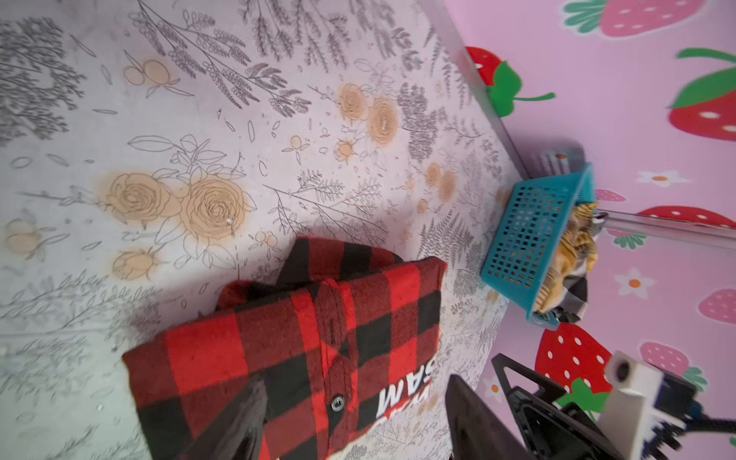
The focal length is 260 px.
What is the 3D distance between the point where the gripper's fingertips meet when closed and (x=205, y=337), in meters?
0.113

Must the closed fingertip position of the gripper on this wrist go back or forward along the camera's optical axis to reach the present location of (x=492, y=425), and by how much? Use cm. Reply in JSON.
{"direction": "back", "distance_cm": 2.6}

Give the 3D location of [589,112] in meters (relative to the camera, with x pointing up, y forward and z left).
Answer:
(0.163, 0.351, -0.317)

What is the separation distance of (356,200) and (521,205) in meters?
0.366

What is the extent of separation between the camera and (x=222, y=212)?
18.6 centimetres

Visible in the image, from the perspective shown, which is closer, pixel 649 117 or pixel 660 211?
pixel 649 117

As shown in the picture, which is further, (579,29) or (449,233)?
(449,233)

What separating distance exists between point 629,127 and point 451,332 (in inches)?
15.38

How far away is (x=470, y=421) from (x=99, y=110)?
213mm

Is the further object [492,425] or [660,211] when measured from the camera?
[660,211]

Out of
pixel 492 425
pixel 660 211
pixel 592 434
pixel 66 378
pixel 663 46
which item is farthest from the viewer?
pixel 660 211

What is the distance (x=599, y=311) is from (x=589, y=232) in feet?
0.612

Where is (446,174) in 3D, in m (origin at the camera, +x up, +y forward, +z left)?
(0.084, 0.353, -0.121)

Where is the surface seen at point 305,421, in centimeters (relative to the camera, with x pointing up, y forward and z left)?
(-13.5, 20.5, 4.2)

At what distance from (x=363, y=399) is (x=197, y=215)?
0.211 metres

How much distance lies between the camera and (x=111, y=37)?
133mm

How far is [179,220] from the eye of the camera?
0.561 ft

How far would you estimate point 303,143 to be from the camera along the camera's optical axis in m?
0.212

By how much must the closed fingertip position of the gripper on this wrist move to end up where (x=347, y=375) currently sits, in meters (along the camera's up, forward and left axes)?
(-0.061, 0.132, 0.009)

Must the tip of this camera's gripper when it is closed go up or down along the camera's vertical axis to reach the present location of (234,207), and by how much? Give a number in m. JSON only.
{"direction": "up", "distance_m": 0.073}

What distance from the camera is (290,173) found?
211 mm

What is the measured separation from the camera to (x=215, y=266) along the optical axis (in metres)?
0.192

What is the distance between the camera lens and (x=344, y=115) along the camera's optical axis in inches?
9.03

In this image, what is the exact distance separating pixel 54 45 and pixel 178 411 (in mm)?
190

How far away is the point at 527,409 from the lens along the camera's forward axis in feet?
0.872

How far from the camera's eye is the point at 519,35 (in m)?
0.283

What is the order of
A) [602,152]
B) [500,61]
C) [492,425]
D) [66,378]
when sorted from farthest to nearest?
1. [602,152]
2. [500,61]
3. [66,378]
4. [492,425]
